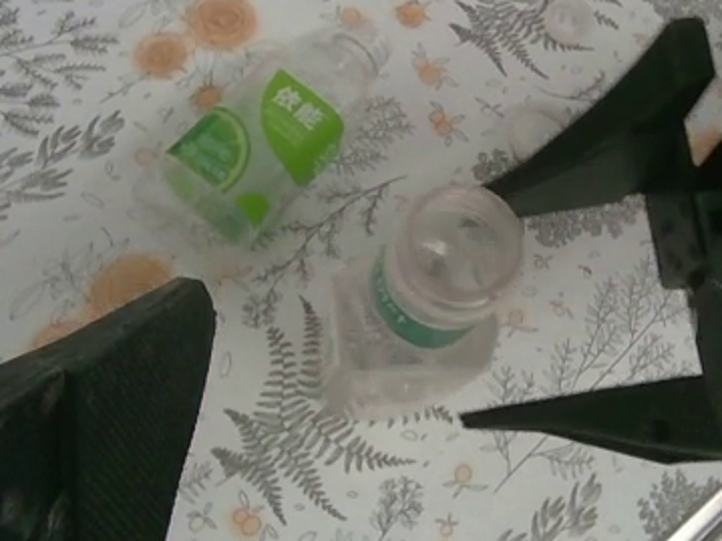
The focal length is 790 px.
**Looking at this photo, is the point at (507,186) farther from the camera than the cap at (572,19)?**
No.

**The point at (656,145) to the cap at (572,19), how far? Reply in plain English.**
Straight-line distance, the point at (656,145) to the cap at (572,19): 29.6 centimeters.

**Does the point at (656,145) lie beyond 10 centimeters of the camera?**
Yes.

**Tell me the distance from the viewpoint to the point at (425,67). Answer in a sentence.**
The range from the camera to the point at (425,67) is 47.7 centimeters.

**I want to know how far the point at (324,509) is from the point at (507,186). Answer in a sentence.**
Between the point at (324,509) and the point at (507,186), the distance is 20.2 centimeters.

